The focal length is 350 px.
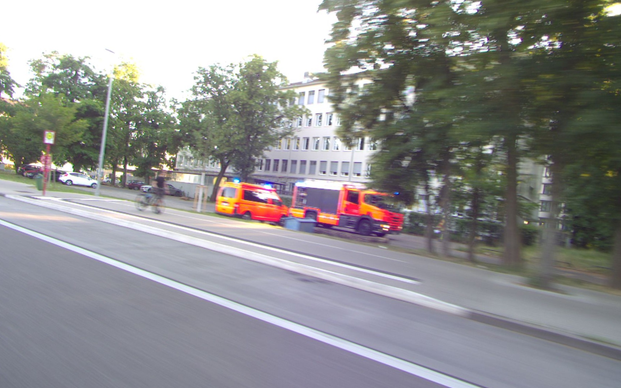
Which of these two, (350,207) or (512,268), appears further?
(350,207)

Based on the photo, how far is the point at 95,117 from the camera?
133 feet

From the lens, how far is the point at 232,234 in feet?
36.5

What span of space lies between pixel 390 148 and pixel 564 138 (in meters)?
6.24

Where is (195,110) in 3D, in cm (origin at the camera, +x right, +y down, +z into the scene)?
(-1448, -1015, 4452)

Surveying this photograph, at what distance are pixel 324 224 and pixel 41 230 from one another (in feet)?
59.9

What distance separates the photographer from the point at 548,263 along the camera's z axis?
8654 millimetres

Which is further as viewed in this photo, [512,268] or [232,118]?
[232,118]

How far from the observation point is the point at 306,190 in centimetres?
2593

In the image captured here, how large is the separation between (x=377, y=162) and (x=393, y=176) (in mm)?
1259

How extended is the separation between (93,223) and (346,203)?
14.4 metres

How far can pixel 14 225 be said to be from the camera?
8.72m

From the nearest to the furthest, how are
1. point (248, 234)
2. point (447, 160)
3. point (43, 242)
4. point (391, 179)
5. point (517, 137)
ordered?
point (43, 242), point (517, 137), point (248, 234), point (447, 160), point (391, 179)

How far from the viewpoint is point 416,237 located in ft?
90.7

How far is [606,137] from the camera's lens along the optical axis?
7.75 meters

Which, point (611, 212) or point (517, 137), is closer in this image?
point (517, 137)

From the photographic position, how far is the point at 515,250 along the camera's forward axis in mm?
12405

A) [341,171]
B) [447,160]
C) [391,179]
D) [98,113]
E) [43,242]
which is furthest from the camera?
[341,171]

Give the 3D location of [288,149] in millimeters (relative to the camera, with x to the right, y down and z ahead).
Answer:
(-3210, -6332, 52724)

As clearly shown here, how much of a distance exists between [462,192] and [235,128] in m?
23.2

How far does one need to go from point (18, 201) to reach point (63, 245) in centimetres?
1103

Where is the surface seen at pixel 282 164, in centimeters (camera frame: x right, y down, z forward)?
(-416, -421, 5326)

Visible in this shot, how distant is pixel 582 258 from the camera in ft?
74.9
